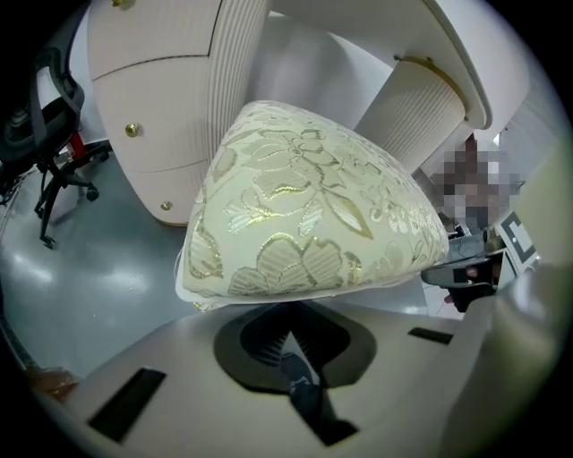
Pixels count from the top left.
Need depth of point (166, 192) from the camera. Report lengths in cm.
The camera sees point (166, 192) at a depth of 25.9 cm.
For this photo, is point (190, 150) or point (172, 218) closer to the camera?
For point (190, 150) versus point (172, 218), closer to the camera is point (190, 150).
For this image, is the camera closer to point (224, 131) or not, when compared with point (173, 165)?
Nope.
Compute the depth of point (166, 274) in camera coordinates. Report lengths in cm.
From the lens, point (166, 274) is about 31.2 cm away.
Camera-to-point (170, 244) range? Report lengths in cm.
The z-distance from the camera to point (170, 244) is 35.7 cm.
